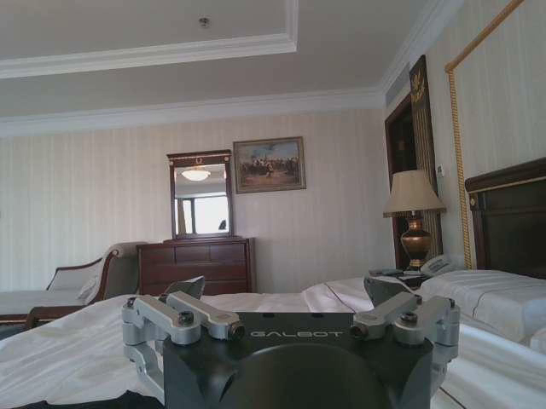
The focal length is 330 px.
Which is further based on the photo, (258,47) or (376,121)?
(376,121)

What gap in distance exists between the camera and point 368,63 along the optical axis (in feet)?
10.42

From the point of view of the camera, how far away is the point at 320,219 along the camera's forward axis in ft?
12.19

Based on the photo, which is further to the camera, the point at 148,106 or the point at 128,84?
the point at 148,106

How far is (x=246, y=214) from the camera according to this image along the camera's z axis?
3.77 m

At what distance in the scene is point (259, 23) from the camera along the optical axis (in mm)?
2646

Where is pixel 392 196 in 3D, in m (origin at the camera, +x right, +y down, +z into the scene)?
(0.898, -0.078, 2.436)

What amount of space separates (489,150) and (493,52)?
1.671 feet

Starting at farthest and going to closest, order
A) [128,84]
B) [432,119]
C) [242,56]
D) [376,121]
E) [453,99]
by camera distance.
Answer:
[376,121] > [128,84] > [242,56] > [432,119] > [453,99]

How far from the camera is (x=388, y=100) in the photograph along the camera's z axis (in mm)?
3563

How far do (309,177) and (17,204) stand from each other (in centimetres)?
344.7

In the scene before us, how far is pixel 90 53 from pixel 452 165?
10.053ft

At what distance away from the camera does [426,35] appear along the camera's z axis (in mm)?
2516

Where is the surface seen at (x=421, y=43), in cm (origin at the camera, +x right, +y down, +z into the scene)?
(119.6, -128.6, 261.0)

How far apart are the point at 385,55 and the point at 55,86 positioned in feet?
10.35

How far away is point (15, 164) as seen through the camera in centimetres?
396.2

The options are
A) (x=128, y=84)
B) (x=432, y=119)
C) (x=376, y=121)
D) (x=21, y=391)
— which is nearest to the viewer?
(x=21, y=391)

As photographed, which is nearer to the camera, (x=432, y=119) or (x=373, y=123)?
(x=432, y=119)

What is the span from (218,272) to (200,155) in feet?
4.39

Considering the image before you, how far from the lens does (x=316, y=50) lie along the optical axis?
113.52 inches

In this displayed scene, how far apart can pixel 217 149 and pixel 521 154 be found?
2.92m

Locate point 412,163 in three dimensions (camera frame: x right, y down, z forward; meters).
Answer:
(1.440, -0.444, 3.366)

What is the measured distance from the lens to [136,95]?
357.5cm
